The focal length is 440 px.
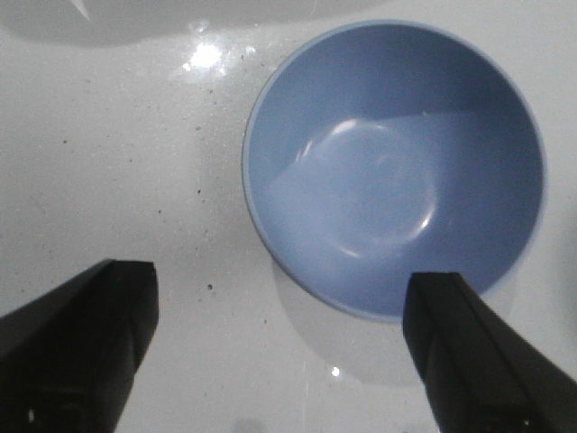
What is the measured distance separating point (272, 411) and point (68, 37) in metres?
0.24

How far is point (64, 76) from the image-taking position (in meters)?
0.26

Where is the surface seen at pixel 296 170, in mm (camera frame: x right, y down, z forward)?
(4, -14, 248)

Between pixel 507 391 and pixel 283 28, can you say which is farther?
pixel 283 28

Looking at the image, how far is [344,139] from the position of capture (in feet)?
0.84

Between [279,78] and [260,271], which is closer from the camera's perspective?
[279,78]

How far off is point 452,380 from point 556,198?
21.8 cm

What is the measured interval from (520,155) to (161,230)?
0.610ft

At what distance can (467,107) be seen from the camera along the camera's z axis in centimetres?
22.9

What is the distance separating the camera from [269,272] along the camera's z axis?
241 mm

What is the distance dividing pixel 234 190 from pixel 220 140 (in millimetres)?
31

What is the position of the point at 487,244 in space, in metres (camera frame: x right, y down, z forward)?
(0.092, 0.023, 0.207)

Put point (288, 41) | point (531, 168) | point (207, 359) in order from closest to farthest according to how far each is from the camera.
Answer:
point (531, 168)
point (207, 359)
point (288, 41)

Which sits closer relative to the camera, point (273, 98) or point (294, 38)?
point (273, 98)

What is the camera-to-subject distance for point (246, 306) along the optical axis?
0.24 m

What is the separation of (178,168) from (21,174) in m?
0.09

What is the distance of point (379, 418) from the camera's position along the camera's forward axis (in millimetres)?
228

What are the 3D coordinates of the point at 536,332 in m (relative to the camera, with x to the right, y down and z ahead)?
(0.133, 0.073, 0.239)

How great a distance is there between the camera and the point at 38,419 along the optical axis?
0.217 feet

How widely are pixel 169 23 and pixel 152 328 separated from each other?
0.22 m

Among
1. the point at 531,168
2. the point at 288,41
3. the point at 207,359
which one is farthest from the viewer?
the point at 288,41

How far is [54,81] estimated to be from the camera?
26.0cm

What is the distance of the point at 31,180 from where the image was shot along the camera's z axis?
0.815 ft
